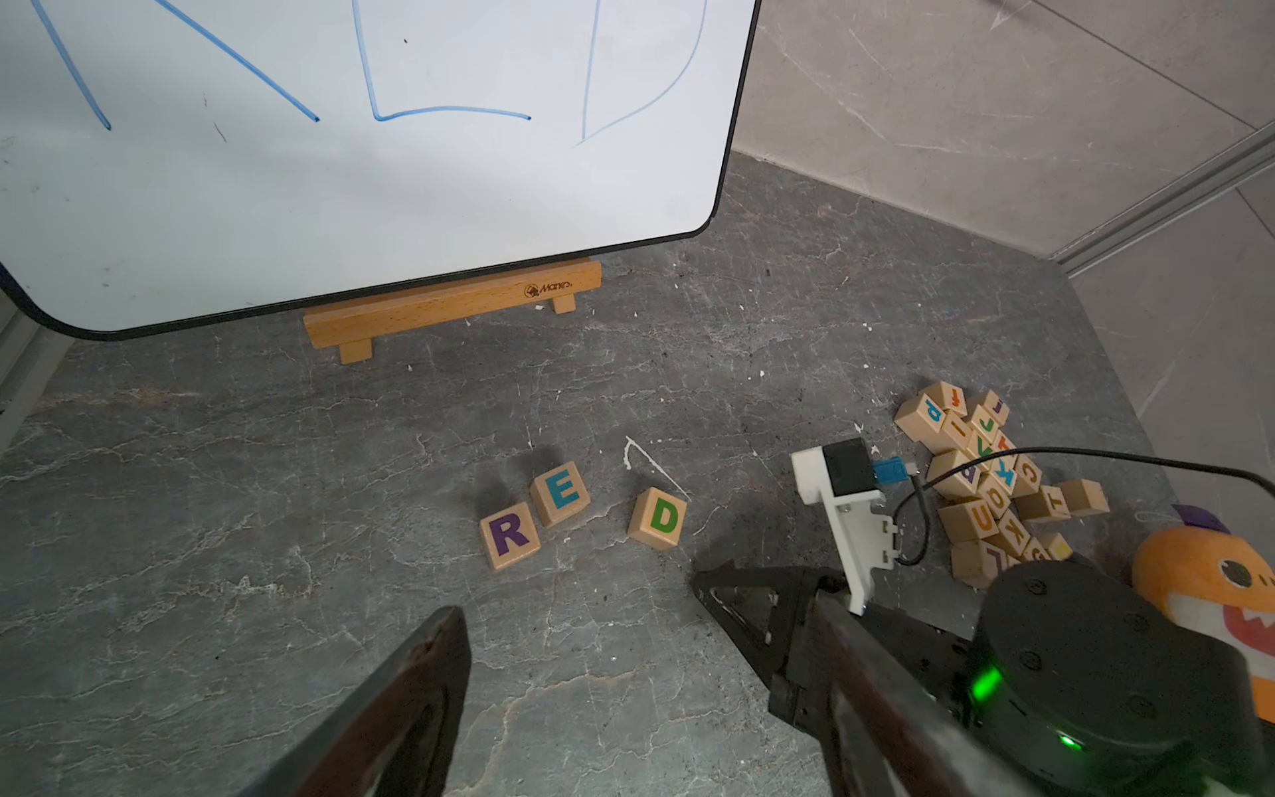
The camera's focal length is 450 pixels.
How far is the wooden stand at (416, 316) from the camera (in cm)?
28.5
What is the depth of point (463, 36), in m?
0.232
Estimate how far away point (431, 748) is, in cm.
8.3
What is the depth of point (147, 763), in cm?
20.9
